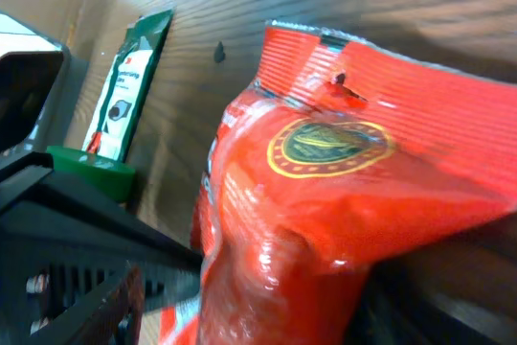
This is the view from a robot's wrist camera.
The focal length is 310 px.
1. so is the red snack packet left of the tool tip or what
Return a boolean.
false
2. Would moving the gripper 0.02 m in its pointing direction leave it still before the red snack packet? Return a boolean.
false
